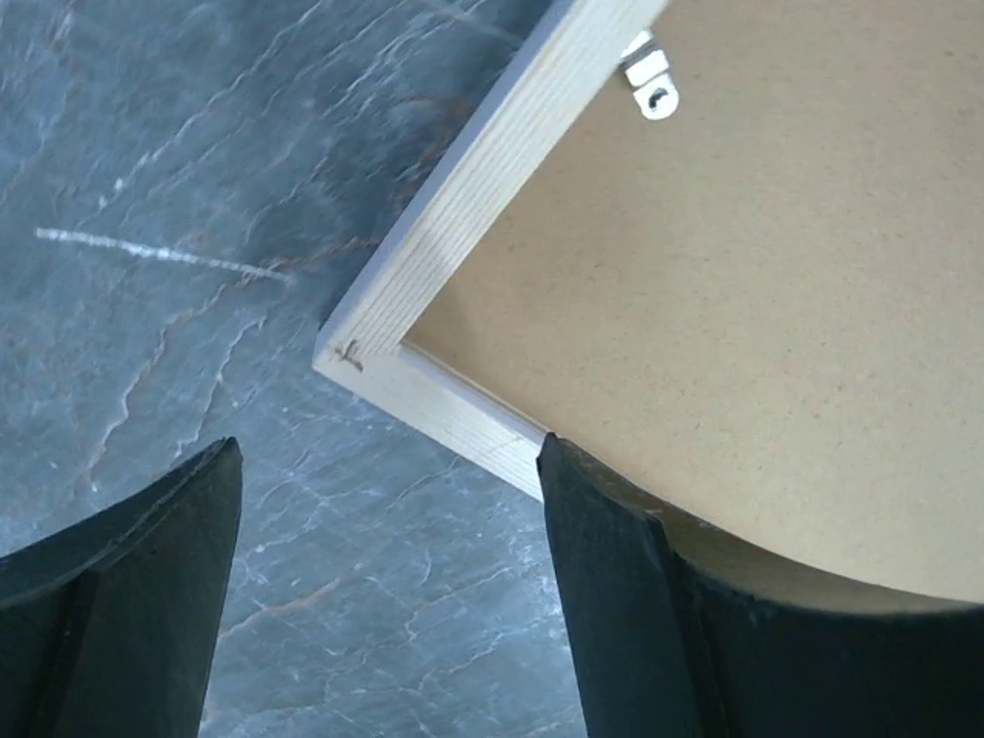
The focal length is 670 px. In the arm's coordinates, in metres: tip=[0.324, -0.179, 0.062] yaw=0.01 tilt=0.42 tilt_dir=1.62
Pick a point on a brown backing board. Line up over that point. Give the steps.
Brown backing board: at (741, 299)
Where the gripper would land: (396, 364)
Gap right in the picture ≈ 0.098 m
Gap up in the picture ≈ 0.018 m
Picture right, in the arm's axes = (cos(yaw), sin(yaw)) = (cos(0.01), sin(0.01)) = (1.000, 0.010)
Picture up, in the arm's axes = (-sin(yaw), cos(yaw)) = (-0.010, 1.000)
Move = gap right × picture right + gap up × picture up = 0.098 × (1.000, 0.010) + 0.018 × (-0.010, 1.000) = (0.098, 0.019) m
New position = tip + move = (0.324, -0.179) + (0.098, 0.019) = (0.422, -0.160) m
Length of the move = √(0.098² + 0.019²) = 0.100 m
Lined up already (within 0.02 m)? 0.100 ≥ 0.02, so no
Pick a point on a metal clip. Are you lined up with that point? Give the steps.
Metal clip: at (646, 68)
Where the gripper would land: (396, 364)
Gap right in the picture ≈ 0.059 m
Gap up in the picture ≈ 0.077 m
Picture right, in the arm's axes = (cos(yaw), sin(yaw)) = (cos(0.01), sin(0.01)) = (1.000, 0.010)
Picture up, in the arm's axes = (-sin(yaw), cos(yaw)) = (-0.010, 1.000)
Move = gap right × picture right + gap up × picture up = 0.059 × (1.000, 0.010) + 0.077 × (-0.010, 1.000) = (0.058, 0.078) m
New position = tip + move = (0.324, -0.179) + (0.058, 0.078) = (0.382, -0.101) m
Length of the move = √(0.058² + 0.078²) = 0.097 m
Lined up (within 0.02 m)? 0.097 ≥ 0.02, so no
